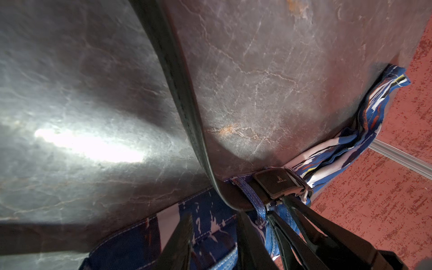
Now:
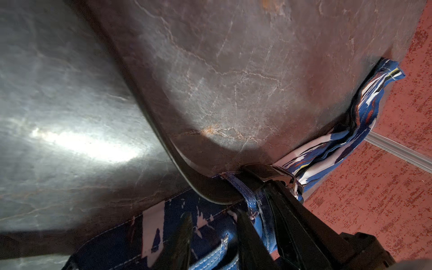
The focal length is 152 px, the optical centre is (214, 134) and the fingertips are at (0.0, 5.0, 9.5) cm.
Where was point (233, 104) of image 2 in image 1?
[253, 104]
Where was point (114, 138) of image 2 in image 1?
[142, 132]
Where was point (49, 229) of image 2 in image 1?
[71, 223]
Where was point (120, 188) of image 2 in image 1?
[141, 184]
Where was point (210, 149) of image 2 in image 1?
[227, 148]
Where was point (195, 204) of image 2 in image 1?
[209, 209]
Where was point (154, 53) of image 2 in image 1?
[188, 49]
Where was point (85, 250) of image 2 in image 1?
[101, 249]
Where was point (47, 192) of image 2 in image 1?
[74, 185]
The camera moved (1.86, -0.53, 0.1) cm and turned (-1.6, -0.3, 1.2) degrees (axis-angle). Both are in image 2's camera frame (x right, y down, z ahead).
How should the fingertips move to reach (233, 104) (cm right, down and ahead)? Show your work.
Match in image 1: (253, 104)
Lens distortion: small
Corrected for the turn = (253, 104) rotated by (1.6, 0.3, -1.2) degrees = (253, 99)
Disparity in x = 253 − 233 = 20 px
Pixels from centre = 253 − 214 = 39 px
Depth = (focal length × move right − pixels from centre × move ahead) / disparity = (152 × 1.86 − 39 × 0.1) / 20 = (282.72 − 3.9) / 20 = 278.82 / 20 = 13.9 cm
Right of the camera ≈ 1.8 cm
Down from the camera ≈ -2.5 cm
From the fingertips = (right, down, depth) − fingertips = (1.8, -2.5, 13.9) − (0.0, 5.0, 9.5) = (1.8, -7.5, 4.4) cm
Is that point where the fingertips would close? no
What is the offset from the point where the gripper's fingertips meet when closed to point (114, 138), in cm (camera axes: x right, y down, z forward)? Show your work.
Match in image 1: (142, 132)
Lens distortion: small
Corrected for the turn = (142, 132) rotated by (1.6, 0.3, -1.2) degrees = (143, 129)
Disparity in x = 143 − 114 = 29 px
Pixels from centre = 143 − 214 = -71 px
Depth = (focal length × move right − pixels from centre × move ahead) / disparity = (152 × 1.86 − (-71) × 0.1) / 29 = (282.72 − (-7.1)) / 29 = 289.82 / 29 = 10.0 cm
Right of the camera = (x − centre x) × depth / focal length = (114 − 214) × 10.0 / 152 = -6.6 cm
Down from the camera = (y − centre y) × depth / focal length = (138 − 134) × 10.0 / 152 = 0.3 cm
From the fingertips = (right, down, depth) − fingertips = (-6.6, 0.3, 10.0) − (0.0, 5.0, 9.5) = (-6.6, -4.7, 0.5) cm
Is that point where the fingertips would close? no
